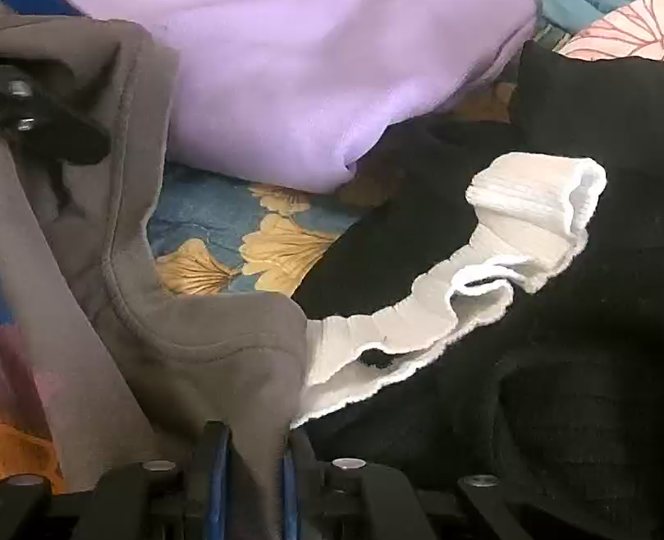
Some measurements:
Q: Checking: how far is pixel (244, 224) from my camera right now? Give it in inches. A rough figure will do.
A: 9
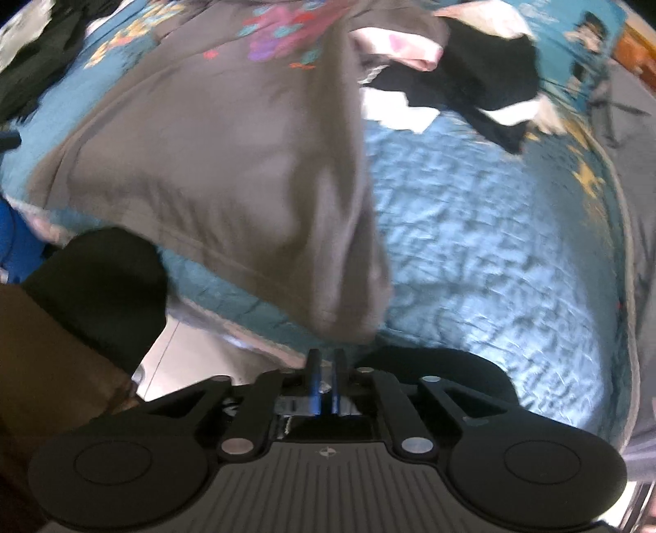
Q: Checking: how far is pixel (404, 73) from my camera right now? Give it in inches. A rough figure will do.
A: 10
